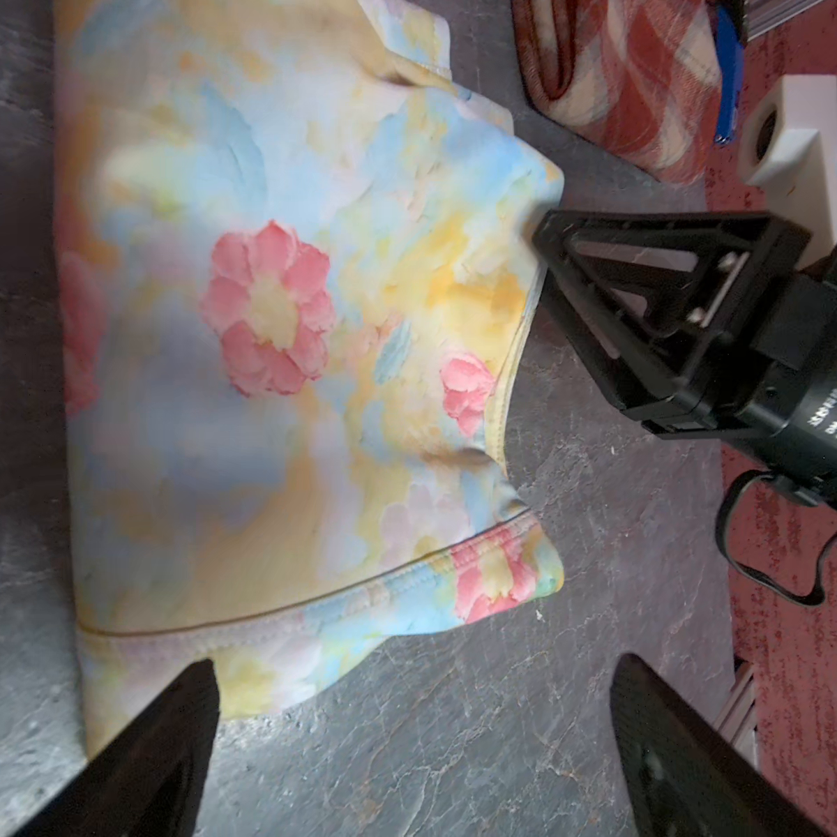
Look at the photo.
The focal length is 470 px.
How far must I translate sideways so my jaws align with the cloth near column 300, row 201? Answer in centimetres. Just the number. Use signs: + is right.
-3.4
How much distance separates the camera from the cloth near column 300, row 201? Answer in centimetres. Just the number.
15.1
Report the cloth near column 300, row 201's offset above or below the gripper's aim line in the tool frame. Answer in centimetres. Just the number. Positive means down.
-7.7
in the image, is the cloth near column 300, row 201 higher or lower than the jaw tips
higher
